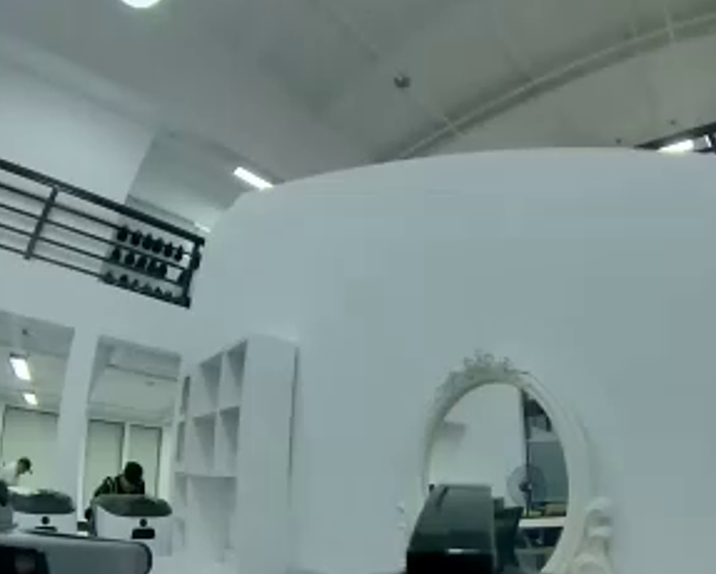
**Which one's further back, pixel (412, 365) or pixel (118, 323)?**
pixel (118, 323)

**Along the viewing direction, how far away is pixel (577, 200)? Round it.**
around 3ft

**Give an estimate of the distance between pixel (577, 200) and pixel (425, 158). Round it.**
around 3ft

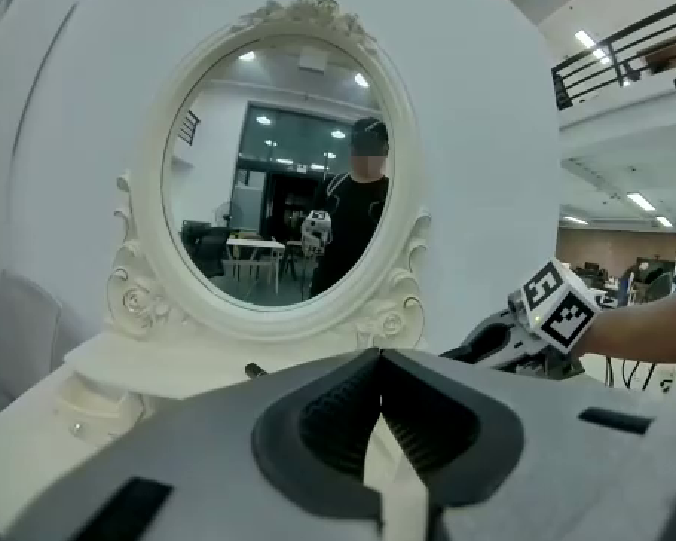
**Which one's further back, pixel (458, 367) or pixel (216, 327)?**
pixel (216, 327)

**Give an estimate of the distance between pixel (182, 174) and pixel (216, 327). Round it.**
around 1ft

